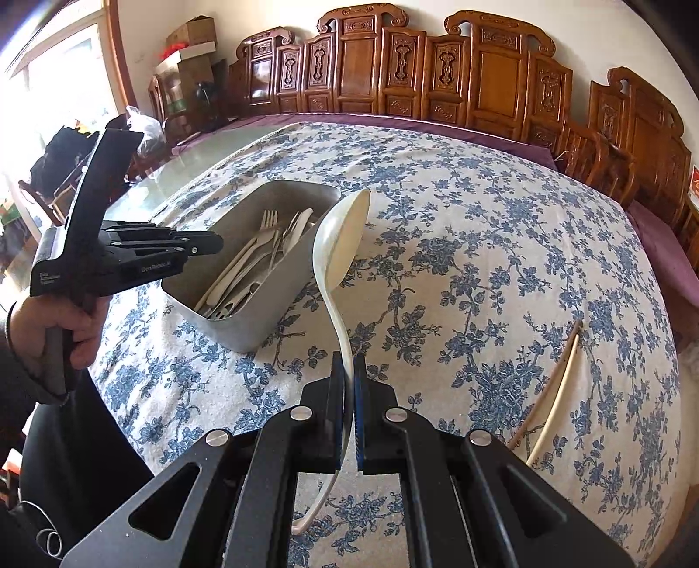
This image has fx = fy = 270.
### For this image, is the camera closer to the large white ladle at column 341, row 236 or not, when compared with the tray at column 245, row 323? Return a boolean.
True

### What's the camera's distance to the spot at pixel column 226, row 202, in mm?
The depth is 416 mm.

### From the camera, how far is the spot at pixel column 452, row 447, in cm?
Roughly 6.8 cm from the viewpoint.

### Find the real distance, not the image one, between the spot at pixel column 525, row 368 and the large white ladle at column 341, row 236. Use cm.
It comes to 20.1 cm.

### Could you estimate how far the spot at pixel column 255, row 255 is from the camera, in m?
The depth is 0.312 m.

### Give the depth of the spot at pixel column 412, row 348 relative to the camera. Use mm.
223 mm from the camera.

